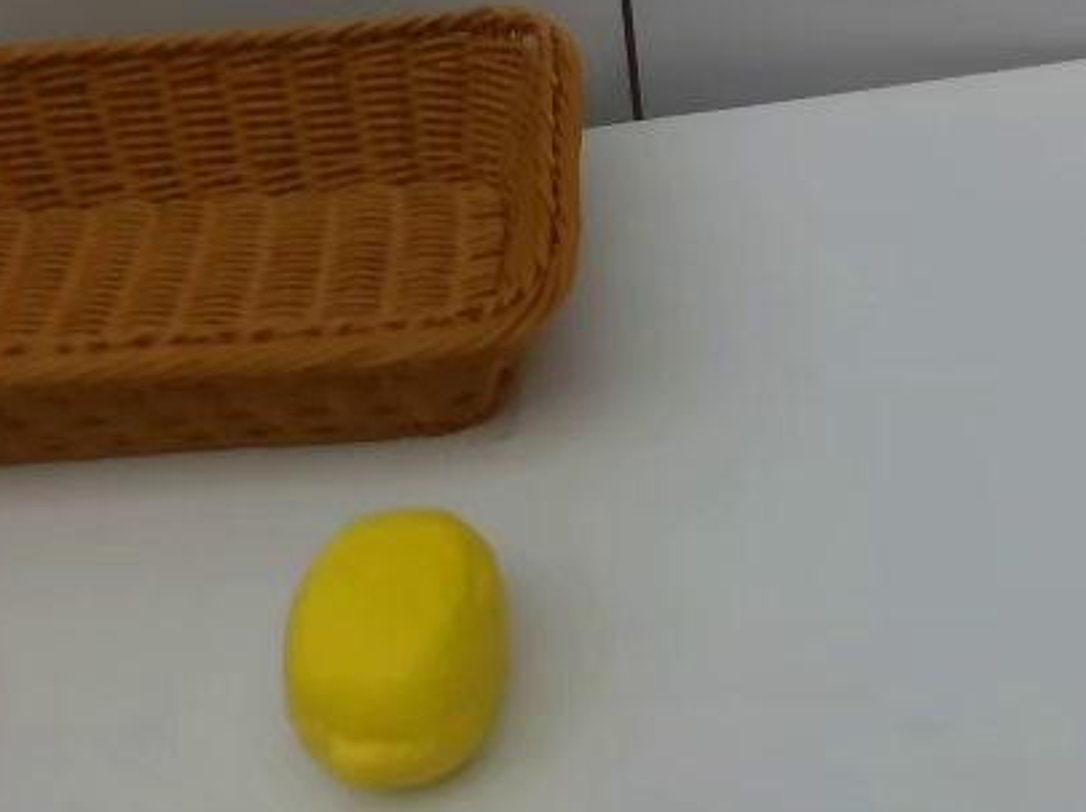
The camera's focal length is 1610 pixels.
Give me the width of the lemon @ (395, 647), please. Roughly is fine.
6 centimeters
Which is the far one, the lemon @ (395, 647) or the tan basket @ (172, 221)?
the tan basket
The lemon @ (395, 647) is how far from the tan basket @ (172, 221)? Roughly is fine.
31 centimeters
